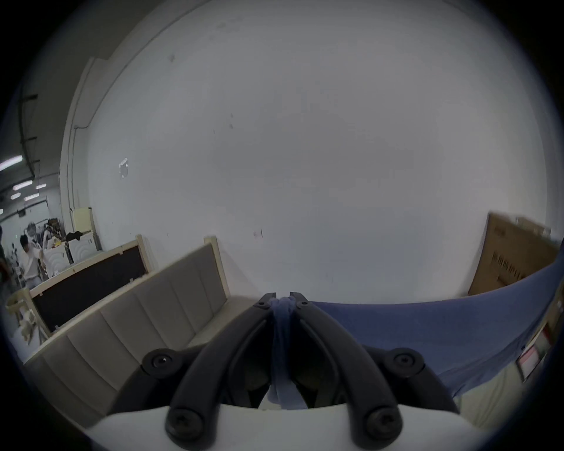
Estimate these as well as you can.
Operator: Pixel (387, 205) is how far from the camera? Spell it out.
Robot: twenty-three inches
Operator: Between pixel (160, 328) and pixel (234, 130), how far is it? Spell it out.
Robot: thirty-six inches
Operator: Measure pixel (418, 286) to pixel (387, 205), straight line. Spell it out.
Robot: eighteen inches
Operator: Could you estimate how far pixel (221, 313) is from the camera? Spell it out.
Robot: thirty-one inches
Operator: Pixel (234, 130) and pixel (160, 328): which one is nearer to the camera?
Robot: pixel (160, 328)
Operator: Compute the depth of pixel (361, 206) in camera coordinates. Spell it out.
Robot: twenty-five inches
